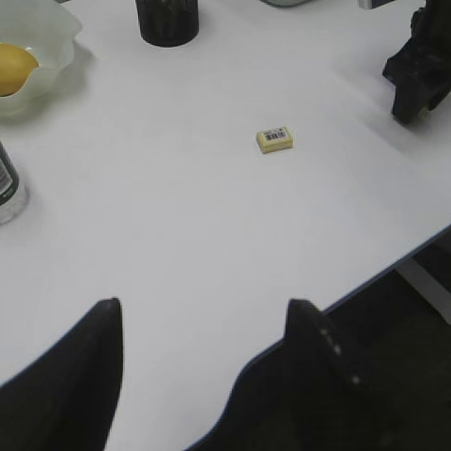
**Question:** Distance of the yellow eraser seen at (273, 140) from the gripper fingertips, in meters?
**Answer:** 0.370

